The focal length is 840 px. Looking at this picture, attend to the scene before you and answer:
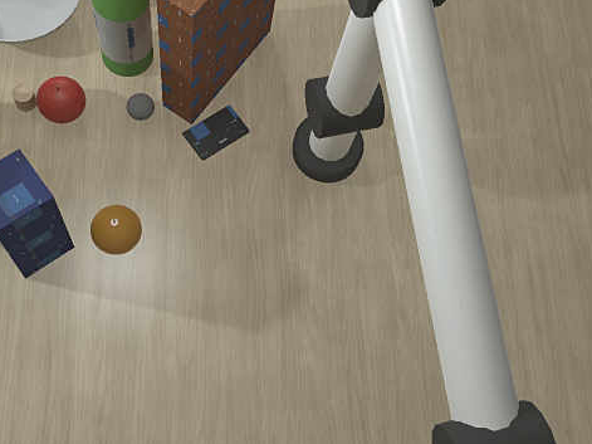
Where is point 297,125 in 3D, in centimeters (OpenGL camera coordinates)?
(0.2, 14.6, -126.1)

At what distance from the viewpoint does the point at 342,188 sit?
4.057ft

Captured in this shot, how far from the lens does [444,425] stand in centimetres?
73.4

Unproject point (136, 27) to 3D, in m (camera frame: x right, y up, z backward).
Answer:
(-0.217, 0.264, -1.136)

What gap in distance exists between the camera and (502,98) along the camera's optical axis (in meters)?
1.320

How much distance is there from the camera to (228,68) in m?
1.228

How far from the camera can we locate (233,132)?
124.4 cm

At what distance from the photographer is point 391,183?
1.249 meters

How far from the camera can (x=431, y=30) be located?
791 mm

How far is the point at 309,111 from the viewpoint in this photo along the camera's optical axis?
111.7cm

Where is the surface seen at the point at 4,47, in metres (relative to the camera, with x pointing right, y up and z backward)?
(-0.431, 0.259, -1.246)

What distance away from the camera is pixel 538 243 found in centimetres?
124.5
